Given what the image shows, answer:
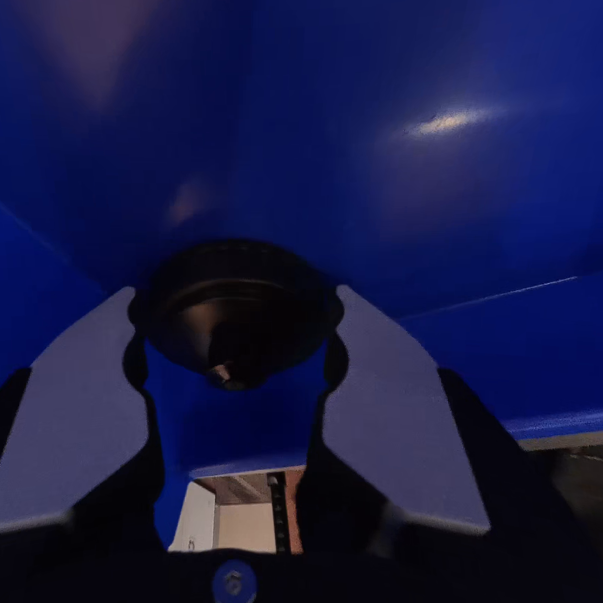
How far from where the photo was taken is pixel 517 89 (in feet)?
0.328

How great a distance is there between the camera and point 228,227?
0.120m

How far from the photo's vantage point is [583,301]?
0.150 m

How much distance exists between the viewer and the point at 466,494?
6.7 cm

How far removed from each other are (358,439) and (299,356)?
0.066m

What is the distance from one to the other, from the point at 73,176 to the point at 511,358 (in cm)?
15.3

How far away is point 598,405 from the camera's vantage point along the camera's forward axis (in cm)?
13.2

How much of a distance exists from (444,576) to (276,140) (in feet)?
0.312

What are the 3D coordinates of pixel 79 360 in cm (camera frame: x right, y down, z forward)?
(-5.3, 1.4, 8.3)

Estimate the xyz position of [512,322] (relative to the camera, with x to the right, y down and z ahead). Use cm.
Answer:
(7.3, 0.8, 15.3)

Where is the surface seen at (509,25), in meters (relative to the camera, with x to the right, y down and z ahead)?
(0.041, -0.056, 0.089)

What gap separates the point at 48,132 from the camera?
90 mm

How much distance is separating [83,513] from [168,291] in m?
0.070

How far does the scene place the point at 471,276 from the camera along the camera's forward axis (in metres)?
0.150

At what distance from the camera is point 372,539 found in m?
0.068

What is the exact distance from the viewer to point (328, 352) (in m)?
0.107

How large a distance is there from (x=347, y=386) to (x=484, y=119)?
0.241 ft

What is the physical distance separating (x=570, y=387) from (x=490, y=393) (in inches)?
0.86
